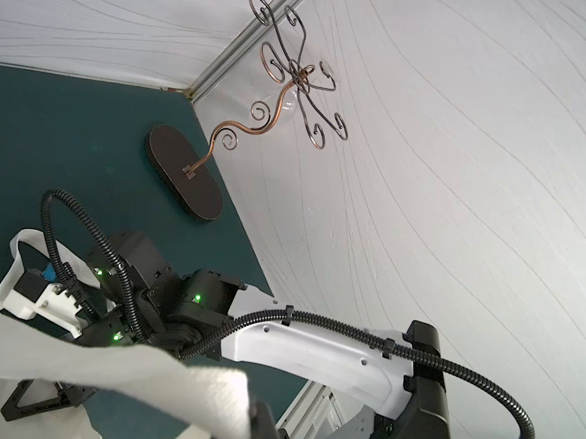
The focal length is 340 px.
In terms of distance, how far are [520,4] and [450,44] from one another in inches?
3.76

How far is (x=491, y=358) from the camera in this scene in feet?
2.213

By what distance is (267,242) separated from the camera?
2.823 ft

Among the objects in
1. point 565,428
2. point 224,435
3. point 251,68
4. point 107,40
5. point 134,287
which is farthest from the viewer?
point 251,68

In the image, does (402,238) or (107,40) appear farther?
(402,238)

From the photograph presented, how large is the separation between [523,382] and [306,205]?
0.499 metres

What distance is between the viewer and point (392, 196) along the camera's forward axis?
0.709m

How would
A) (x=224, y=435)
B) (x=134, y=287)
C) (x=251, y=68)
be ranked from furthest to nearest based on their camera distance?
(x=251, y=68), (x=134, y=287), (x=224, y=435)

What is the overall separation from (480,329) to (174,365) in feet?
2.318

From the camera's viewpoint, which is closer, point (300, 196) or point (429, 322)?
point (429, 322)

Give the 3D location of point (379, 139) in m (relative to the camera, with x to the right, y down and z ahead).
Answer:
(0.163, -0.146, 0.703)

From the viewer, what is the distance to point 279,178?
82.0 centimetres

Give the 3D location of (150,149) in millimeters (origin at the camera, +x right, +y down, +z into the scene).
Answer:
(-284, -131, 644)

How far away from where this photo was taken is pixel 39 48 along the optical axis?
503 mm

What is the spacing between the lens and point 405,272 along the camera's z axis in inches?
28.31

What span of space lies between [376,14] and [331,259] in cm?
46.0

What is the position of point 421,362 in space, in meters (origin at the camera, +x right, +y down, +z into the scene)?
(0.114, 0.122, 0.327)

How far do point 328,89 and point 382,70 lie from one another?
0.104 metres

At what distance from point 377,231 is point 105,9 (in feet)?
2.036

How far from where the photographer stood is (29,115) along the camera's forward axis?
48.0 centimetres

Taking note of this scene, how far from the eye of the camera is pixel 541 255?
61.7 cm

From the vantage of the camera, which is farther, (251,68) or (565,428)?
(251,68)

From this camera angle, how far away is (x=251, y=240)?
863mm
